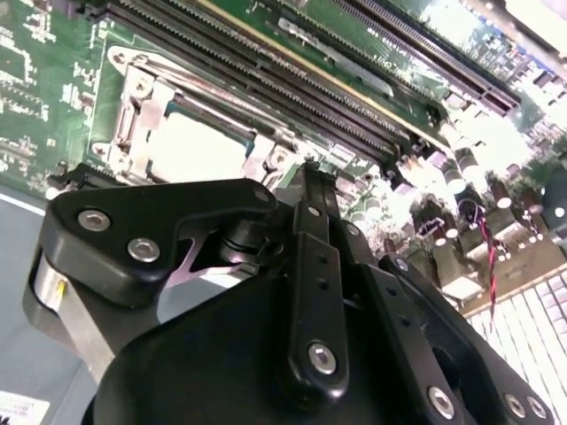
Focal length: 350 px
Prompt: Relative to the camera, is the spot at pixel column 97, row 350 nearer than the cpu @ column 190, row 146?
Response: Yes.

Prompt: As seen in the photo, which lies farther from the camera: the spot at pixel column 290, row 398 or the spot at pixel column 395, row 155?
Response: The spot at pixel column 395, row 155.

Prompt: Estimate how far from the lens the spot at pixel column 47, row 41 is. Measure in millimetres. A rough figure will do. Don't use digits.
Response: One hundred forty-seven millimetres.

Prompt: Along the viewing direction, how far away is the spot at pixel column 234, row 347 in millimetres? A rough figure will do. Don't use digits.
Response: Sixty-five millimetres.

